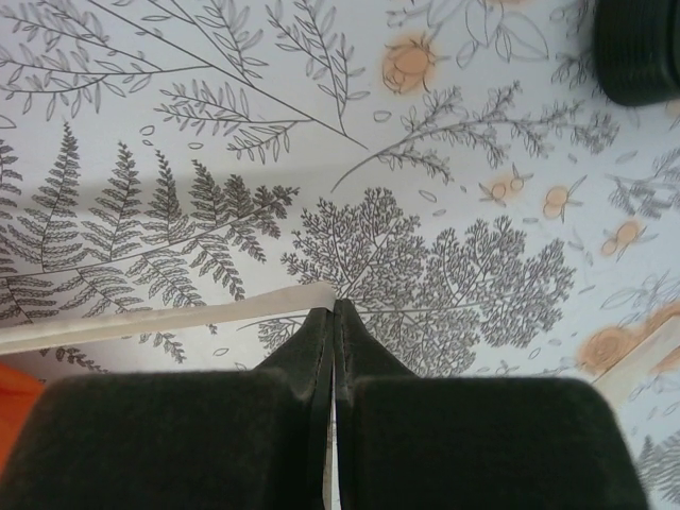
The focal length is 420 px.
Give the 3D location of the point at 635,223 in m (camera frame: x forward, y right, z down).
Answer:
(0.204, 0.145, -0.015)

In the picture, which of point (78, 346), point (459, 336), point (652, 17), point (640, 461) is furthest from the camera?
point (640, 461)

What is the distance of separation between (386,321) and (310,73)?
0.111 metres

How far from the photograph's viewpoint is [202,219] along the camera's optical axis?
0.534ft

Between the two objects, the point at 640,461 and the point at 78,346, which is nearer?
the point at 78,346

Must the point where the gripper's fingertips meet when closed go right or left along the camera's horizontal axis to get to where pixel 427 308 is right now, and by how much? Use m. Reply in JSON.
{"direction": "right", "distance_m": 0.042}

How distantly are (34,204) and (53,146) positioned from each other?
23mm

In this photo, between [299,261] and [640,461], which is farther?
[640,461]

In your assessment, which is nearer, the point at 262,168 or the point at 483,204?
the point at 262,168

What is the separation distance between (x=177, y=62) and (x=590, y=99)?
167 mm

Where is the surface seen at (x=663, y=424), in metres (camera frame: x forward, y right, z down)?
(0.260, 0.202, 0.108)

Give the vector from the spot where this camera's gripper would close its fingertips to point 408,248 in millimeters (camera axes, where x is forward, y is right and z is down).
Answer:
(35, 31, -21)

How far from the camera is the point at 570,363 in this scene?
0.227 meters

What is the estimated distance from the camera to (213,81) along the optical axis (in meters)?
0.148

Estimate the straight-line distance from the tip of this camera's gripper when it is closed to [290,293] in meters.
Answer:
0.036

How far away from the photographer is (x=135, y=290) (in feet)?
0.548

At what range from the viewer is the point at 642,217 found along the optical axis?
204 mm

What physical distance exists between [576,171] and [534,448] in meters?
0.190

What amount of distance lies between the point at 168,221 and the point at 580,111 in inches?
7.01

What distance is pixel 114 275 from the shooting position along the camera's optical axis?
16.3cm

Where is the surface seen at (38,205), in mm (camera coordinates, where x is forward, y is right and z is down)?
(150, -110, -17)

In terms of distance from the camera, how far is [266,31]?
14.6 centimetres

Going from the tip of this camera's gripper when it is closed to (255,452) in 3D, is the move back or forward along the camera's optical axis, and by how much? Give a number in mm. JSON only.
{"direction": "back", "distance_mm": 118}

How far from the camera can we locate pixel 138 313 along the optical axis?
0.554ft

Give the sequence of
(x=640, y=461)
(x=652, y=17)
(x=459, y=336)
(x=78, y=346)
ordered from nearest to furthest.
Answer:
(x=652, y=17), (x=78, y=346), (x=459, y=336), (x=640, y=461)

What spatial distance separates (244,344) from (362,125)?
4.17 inches

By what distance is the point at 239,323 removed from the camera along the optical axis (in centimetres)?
18.0
